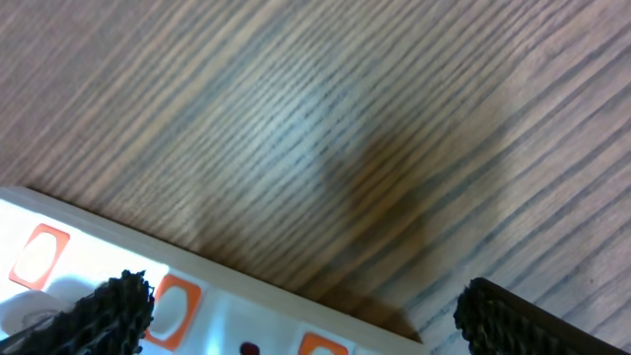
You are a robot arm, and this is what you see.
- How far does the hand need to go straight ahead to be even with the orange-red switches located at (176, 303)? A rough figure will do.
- Around 1 cm
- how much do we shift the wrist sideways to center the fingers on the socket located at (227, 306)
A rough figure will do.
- 3 cm to the left
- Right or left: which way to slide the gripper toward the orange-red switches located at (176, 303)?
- Left
